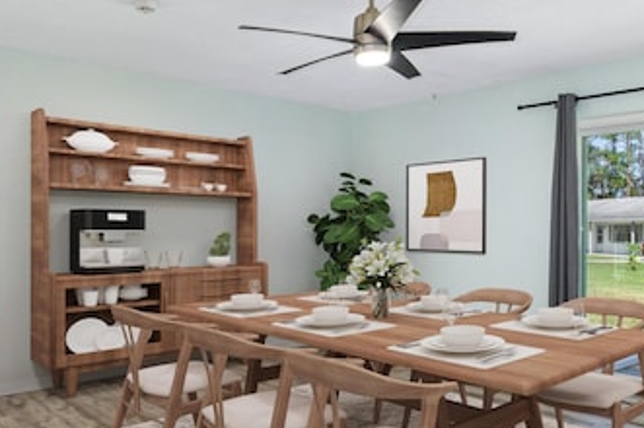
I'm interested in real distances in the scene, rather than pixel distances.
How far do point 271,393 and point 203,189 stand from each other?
9.10 feet

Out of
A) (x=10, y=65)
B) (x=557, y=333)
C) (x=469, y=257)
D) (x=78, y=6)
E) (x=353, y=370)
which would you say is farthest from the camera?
(x=469, y=257)

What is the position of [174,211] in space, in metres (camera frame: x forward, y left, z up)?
(5.37, 1.30, 0.02)

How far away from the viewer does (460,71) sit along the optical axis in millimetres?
4998

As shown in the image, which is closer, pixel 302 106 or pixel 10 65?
pixel 10 65

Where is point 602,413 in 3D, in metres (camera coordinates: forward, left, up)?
(2.70, -1.23, -0.88)

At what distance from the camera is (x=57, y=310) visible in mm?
4236

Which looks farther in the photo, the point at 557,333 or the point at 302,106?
the point at 302,106

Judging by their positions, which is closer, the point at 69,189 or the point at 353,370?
the point at 353,370

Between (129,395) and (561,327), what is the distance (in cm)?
215

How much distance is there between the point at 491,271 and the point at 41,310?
12.0 feet

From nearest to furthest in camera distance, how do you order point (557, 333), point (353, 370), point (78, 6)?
1. point (353, 370)
2. point (557, 333)
3. point (78, 6)

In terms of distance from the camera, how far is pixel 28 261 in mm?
4495

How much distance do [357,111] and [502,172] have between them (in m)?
1.95

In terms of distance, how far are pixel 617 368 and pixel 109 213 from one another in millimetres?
3917

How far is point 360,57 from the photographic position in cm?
302

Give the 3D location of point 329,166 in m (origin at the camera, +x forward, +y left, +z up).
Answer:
(6.58, -0.08, 0.50)

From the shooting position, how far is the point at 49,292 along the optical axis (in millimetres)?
4266

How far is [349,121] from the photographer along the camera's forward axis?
22.3 feet

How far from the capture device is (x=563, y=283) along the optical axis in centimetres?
476

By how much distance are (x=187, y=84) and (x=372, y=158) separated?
2155 millimetres

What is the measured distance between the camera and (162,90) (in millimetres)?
5267

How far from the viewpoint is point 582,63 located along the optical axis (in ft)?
15.6
